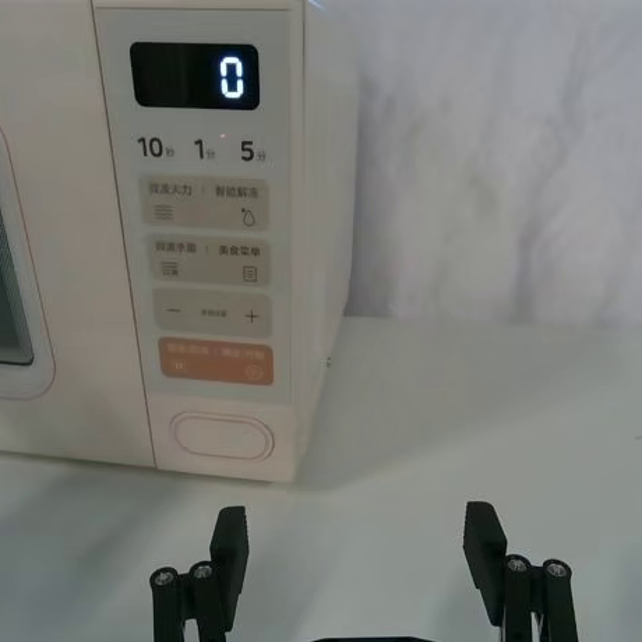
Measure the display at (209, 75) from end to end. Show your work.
Physical size ≈ 5.1 cm
Edges: (132, 74), (258, 77)
Size in the image = √((258 − 132)² + (77 − 74)²) = 126 px
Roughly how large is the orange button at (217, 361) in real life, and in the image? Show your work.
Physical size ≈ 5.7 cm
Edges: (161, 357), (272, 366)
Size in the image = √((272 − 161)² + (366 − 357)²) = 111 px
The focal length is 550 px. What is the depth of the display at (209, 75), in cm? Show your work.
Distance = focal length × physical size / size in the image = 550 × 5.1 / 126 = 22.3 cm
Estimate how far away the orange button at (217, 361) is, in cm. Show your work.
Distance = focal length × physical size / size in the image = 550 × 5.7 / 111 = 28.2 cm
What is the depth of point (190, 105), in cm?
22.3
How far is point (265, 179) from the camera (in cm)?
23.3
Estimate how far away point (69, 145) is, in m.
0.237
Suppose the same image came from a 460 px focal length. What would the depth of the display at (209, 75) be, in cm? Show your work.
Distance = focal length × physical size / size in the image = 460 × 5.1 / 126 = 18.6 cm
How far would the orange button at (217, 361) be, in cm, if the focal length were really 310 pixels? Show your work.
Distance = focal length × physical size / size in the image = 310 × 5.7 / 111 = 15.9 cm
